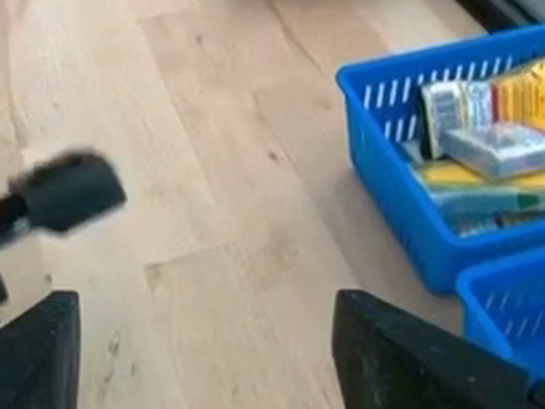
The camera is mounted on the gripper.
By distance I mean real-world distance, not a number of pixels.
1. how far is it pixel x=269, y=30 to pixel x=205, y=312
About 21.3 cm.
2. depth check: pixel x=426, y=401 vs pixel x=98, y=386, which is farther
Probably pixel x=98, y=386.
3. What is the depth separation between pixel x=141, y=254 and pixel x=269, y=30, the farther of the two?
Around 12.1 cm deeper.
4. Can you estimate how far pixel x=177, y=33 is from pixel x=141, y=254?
Around 17.8 cm.
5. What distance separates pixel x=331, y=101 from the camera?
Depth: 41.1 cm.
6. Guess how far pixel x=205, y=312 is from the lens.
It's about 31.2 cm away.
